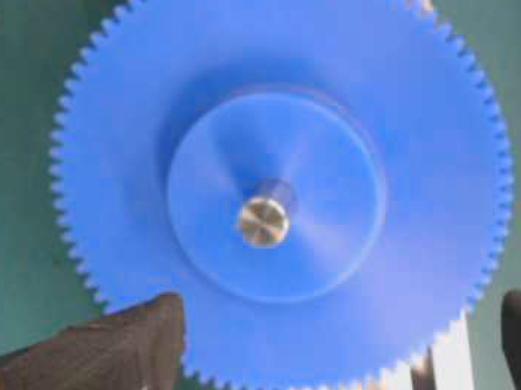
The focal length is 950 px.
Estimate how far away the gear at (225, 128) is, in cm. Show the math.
Physical size ≈ 11.7 cm
Opposite edges: (96, 31), (467, 309)
Size in the image = √((467 − 96)² + (309 − 31)²) = 464 px
Distance from the camera = focal length × physical size ÷ size in the image = 950 × 11.7 ÷ 464 = 24.0 cm
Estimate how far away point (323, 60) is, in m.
0.231
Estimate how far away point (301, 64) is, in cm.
23.1
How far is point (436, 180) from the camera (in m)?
0.240
